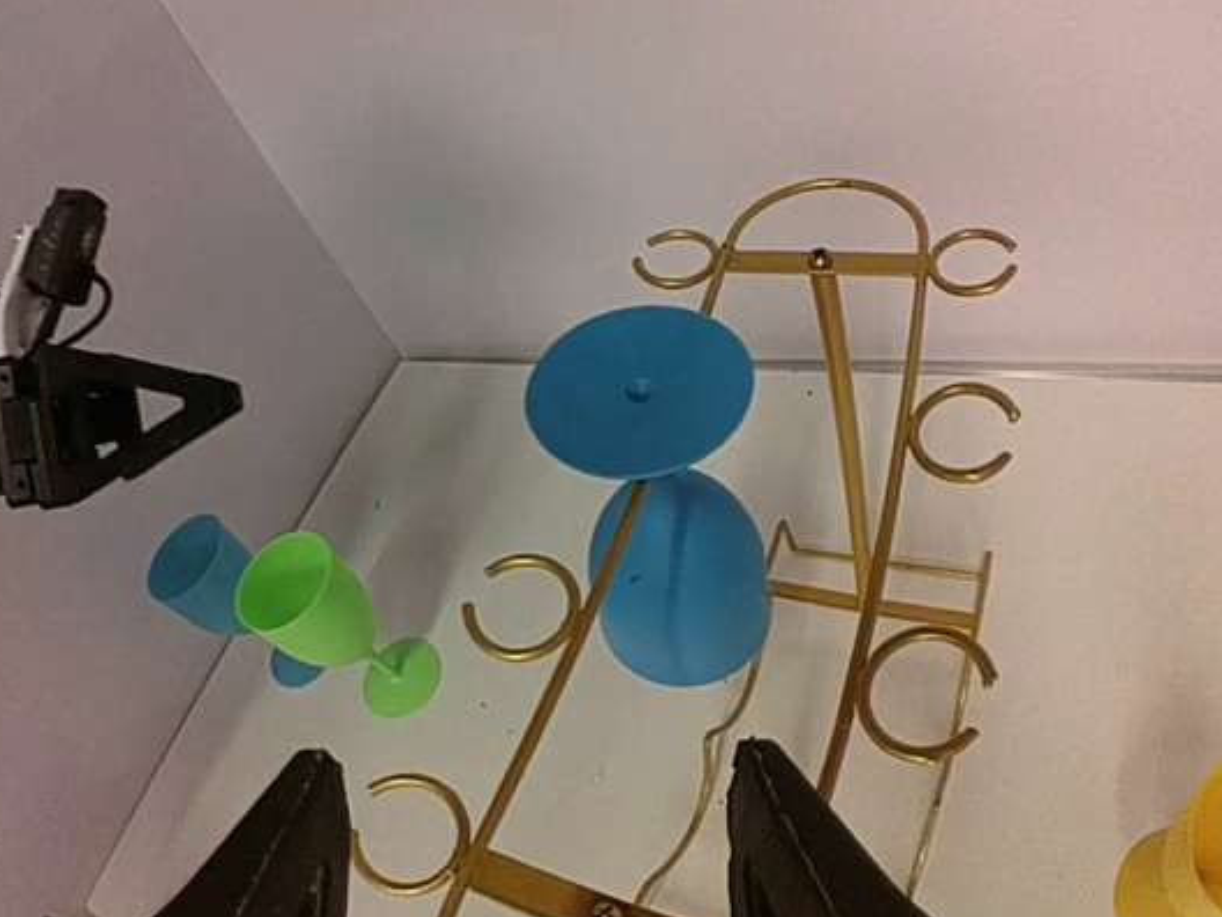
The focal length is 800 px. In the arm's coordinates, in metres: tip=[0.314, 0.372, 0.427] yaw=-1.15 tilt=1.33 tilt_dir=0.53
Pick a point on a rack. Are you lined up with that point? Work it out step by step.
Rack: at (477, 869)
Where the gripper would land if it went straight down: below the image
Offset right in the image ≈ -0.057 m
Offset up in the image ≈ 0.015 m
Image right, in the arm's axes = (cos(yaw), sin(yaw)) = (cos(-1.15), sin(-1.15)) = (0.408, -0.913)
Image up, in the arm's axes = (-sin(yaw), cos(yaw)) = (0.913, 0.408)
Move = offset right × image right + offset up × image up = -0.057 × (0.408, -0.913) + 0.015 × (0.913, 0.408) = (-0.010, 0.058) m
Goal = tip + move = (0.314, 0.372) + (-0.010, 0.058) = (0.304, 0.430) m
Length of the move = √((-0.010)² + 0.058²) = 0.059 m
Lined up (within 0.02 m)? 0.059 ≥ 0.02, so no
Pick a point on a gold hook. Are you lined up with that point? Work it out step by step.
Gold hook: at (915, 753)
Where the gripper would land if it went straight down: below the image
Offset right in the image ≈ 0.076 m
Offset up in the image ≈ 0.124 m
Image right, in the arm's axes = (cos(yaw), sin(yaw)) = (cos(-1.15), sin(-1.15)) = (0.408, -0.913)
Image up, in the arm's axes = (-sin(yaw), cos(yaw)) = (0.913, 0.408)
Move = offset right × image right + offset up × image up = 0.076 × (0.408, -0.913) + 0.124 × (0.913, 0.408) = (0.144, -0.019) m
Goal = tip + move = (0.314, 0.372) + (0.144, -0.019) = (0.458, 0.353) m
Length of the move = √(0.144² + (-0.019)²) = 0.145 m
Lined up (within 0.02 m)? 0.145 ≥ 0.02, so no
